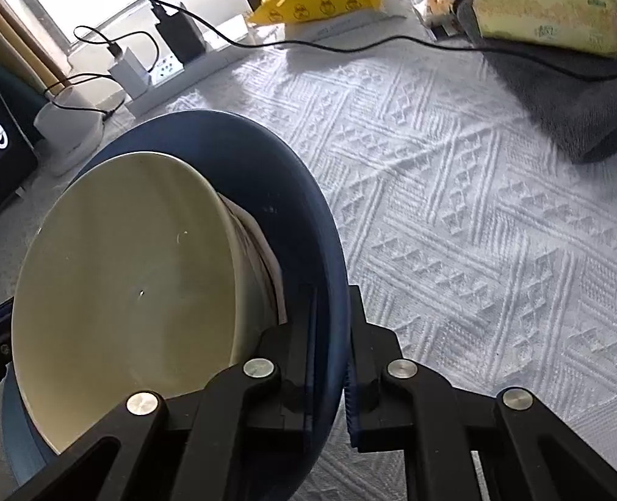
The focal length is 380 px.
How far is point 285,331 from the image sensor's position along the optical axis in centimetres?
9.8

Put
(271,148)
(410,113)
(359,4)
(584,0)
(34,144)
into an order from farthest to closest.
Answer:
(34,144)
(359,4)
(410,113)
(584,0)
(271,148)

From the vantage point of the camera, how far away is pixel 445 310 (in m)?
0.20

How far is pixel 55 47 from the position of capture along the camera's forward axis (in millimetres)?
1528

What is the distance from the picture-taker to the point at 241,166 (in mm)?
140

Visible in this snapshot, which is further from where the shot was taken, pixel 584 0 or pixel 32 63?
pixel 32 63

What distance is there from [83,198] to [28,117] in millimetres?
494

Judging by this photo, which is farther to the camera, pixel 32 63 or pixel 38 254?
pixel 32 63

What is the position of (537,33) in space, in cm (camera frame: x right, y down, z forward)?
(17.3, -15.7, 20.8)

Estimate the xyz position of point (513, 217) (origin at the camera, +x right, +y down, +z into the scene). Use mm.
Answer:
(127, -17, 209)

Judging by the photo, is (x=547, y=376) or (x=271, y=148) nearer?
(x=271, y=148)

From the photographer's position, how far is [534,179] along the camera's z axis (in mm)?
212

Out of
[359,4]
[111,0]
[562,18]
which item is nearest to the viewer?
[562,18]

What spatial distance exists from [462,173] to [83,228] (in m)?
0.23

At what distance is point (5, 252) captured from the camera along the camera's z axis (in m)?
0.41

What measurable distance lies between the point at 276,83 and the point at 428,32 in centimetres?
16.3

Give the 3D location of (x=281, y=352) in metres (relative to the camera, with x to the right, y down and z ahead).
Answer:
(-0.007, 0.025, 0.091)

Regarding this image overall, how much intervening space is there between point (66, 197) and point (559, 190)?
0.28m

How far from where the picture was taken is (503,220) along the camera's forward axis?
8.30 inches

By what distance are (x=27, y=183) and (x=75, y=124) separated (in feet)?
0.49

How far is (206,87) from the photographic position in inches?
15.74

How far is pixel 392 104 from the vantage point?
0.29 m
